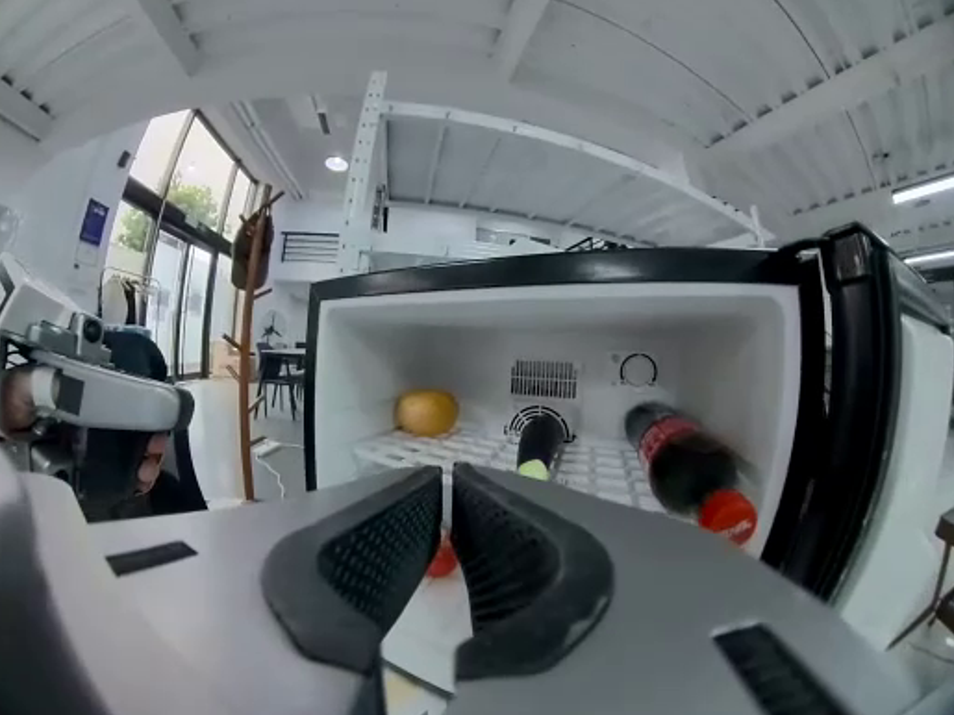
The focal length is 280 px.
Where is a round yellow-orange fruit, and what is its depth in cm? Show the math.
Location: (428, 413)
Opposite edges: (395, 413), (458, 413)
Apparent size = 458 - 395 = 63 px
Real size ≈ 7.9 cm
Depth = focal length × real size / apparent size = 280 × 7.9 / 63 = 35.1 cm
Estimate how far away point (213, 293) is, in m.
4.382
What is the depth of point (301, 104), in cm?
331.9
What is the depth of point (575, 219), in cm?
131.0
